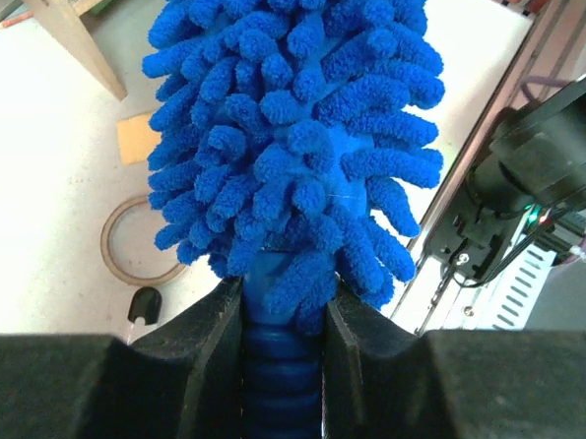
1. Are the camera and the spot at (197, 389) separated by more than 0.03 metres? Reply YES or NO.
YES.
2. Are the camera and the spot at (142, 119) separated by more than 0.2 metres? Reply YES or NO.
YES.
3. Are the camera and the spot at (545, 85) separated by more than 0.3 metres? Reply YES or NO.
YES.
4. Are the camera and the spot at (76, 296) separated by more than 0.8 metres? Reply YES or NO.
NO.
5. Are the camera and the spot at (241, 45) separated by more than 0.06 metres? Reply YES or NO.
YES.
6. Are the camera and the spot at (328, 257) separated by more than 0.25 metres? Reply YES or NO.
NO.
